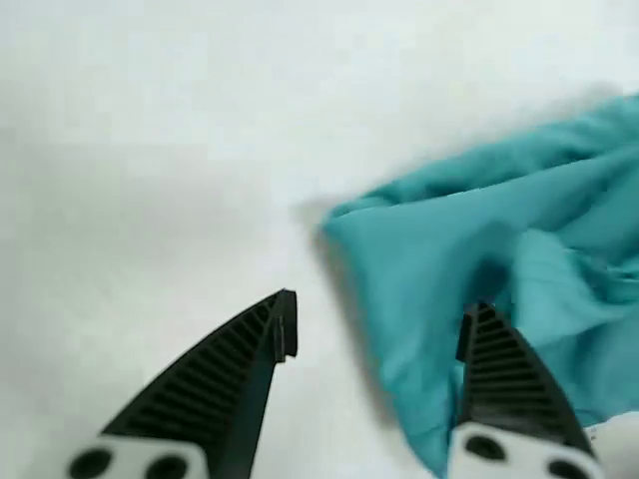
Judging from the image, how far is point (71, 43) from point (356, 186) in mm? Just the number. 152
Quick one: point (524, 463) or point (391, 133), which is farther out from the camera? point (391, 133)
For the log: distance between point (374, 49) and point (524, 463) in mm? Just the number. 185
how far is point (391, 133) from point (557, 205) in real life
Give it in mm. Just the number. 85
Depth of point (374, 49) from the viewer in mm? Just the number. 209
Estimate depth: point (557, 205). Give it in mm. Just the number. 212
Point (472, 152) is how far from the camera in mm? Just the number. 214
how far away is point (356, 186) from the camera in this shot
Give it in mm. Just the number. 221
